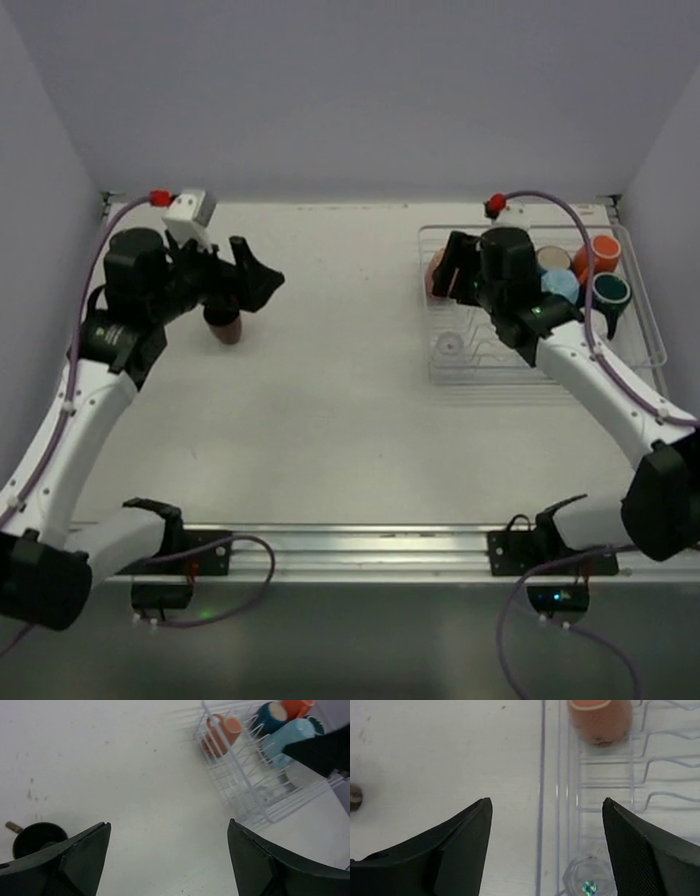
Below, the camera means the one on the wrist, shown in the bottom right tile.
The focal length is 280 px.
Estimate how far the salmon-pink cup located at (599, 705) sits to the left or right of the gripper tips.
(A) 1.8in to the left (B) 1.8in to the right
B

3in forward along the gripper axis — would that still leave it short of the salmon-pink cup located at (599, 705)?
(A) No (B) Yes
B

